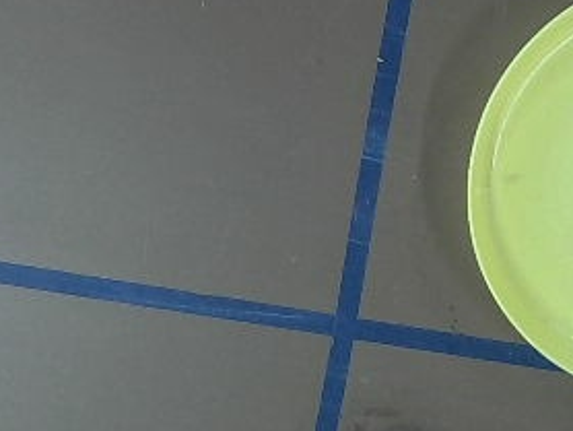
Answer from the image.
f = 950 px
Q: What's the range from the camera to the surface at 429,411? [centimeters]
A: 43.0 cm
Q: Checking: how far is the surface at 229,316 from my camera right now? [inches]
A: 16.8 in
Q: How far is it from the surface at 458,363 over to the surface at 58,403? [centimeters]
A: 17.9 cm
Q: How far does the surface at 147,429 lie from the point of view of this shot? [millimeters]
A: 438 mm
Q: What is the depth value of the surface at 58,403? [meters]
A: 0.438 m
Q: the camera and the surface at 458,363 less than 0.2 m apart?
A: nope
